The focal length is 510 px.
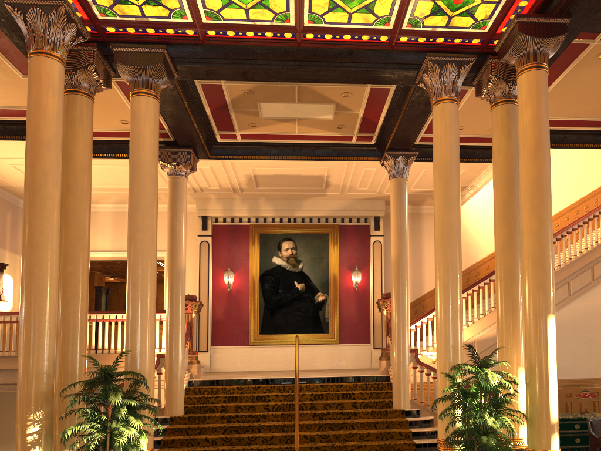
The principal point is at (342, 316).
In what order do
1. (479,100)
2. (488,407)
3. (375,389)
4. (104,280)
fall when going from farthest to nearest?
(104,280), (375,389), (479,100), (488,407)

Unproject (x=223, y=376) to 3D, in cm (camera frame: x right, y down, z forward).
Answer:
(-261, 135, 1142)

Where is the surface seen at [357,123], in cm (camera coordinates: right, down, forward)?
(25, -352, 928)

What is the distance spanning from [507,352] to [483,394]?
44.4 inches

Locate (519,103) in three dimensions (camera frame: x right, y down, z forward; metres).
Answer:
(2.11, -2.56, 6.11)

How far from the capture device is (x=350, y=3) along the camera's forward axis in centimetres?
604

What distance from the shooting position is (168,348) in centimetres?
937

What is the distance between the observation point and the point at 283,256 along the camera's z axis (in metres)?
14.6

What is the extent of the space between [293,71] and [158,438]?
619 cm

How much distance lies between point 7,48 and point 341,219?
9.19m

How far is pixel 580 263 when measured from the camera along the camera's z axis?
11506 mm

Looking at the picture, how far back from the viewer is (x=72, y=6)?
6.00 m

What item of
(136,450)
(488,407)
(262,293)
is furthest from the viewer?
(262,293)

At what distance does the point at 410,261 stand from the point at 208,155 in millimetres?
7096

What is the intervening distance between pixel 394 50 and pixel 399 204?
131 inches

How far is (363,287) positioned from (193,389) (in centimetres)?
622

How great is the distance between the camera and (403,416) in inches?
377

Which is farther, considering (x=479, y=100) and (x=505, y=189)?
(x=479, y=100)

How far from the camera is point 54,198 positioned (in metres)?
5.54

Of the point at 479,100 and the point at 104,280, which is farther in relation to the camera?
the point at 104,280

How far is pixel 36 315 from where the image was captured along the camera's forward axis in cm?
536

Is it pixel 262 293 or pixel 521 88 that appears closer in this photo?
pixel 521 88

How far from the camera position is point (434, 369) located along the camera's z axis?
987 cm
